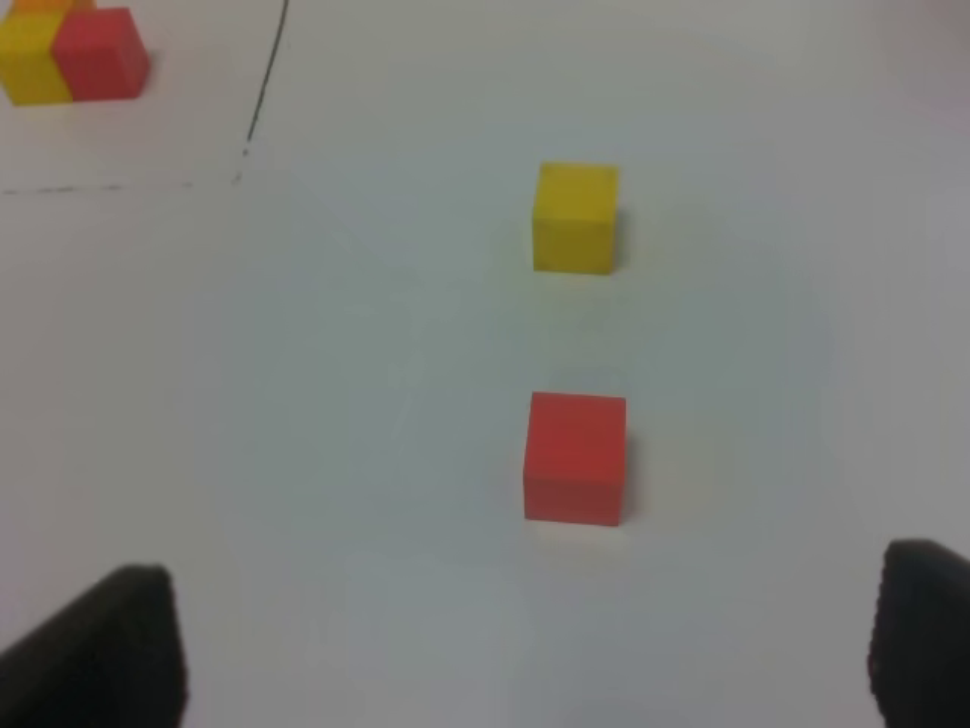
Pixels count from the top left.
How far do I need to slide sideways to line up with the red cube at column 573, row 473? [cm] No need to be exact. The side offset from the fingertips to the red cube at column 573, row 473 works out to 4 cm right.
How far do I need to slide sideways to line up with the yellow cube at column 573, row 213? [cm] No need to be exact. The side offset from the fingertips to the yellow cube at column 573, row 213 works out to 5 cm right.
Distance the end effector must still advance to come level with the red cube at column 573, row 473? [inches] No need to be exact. The along-axis distance from the fingertips to the red cube at column 573, row 473 works out to 9 in.
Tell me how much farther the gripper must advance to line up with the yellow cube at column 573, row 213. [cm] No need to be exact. Counting only the direction the gripper points, the yellow cube at column 573, row 213 is ahead of the jaw tips by 35 cm.
